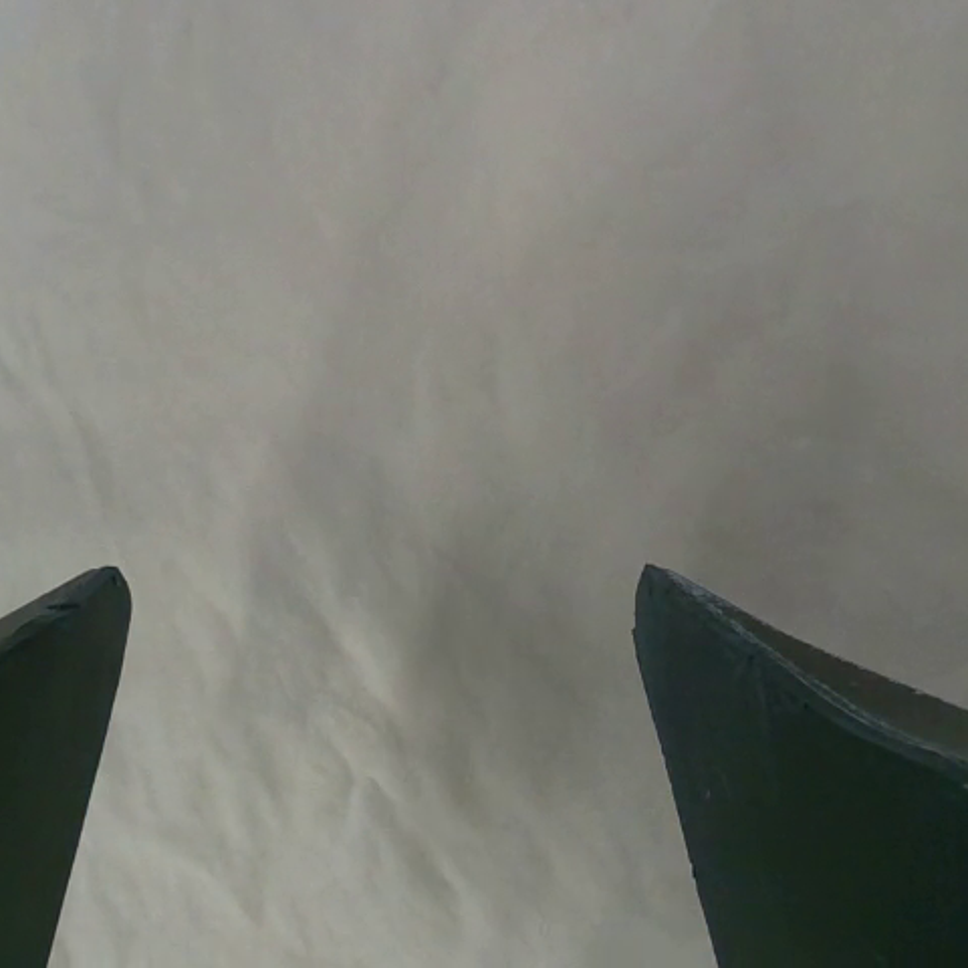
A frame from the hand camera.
(1) Give the lateral move that would center the gripper on the cloth seen at (370, 313).
Solution: left 0.3 cm
(2) Along the gripper's axis, how far is the cloth seen at (370, 313) ahead of the jaws?
Solution: roughly 7.7 cm
